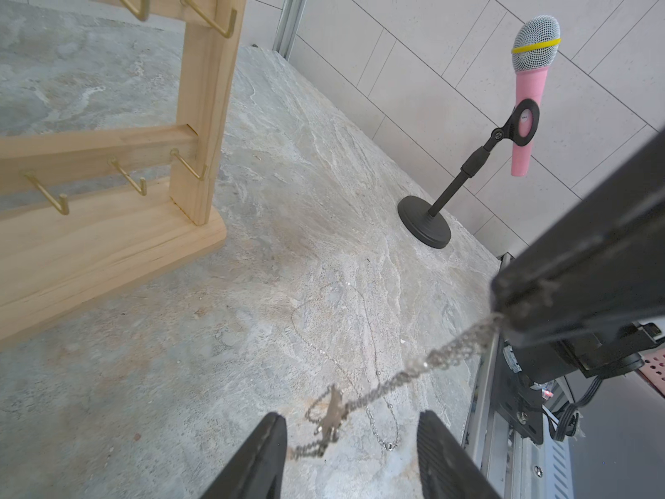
The lateral and vertical move bringing the gripper in line with the brass hook at (27, 174) is 168mm left and 61mm up.
In the pointing direction, the distance still to close between the jaws and the brass hook at (27, 174) is 85mm.
